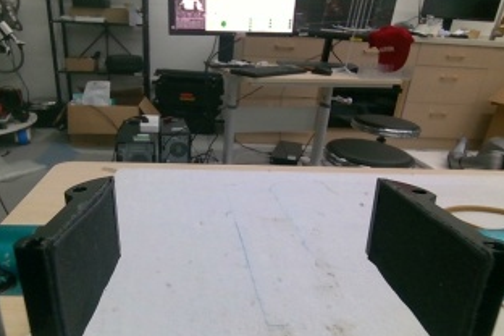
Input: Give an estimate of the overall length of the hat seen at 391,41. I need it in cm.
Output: 19.3 cm
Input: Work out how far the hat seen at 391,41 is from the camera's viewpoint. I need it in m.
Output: 1.571 m
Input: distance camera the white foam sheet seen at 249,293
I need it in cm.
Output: 24.1 cm
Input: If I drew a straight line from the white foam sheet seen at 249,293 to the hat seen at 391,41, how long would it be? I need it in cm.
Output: 170.3 cm
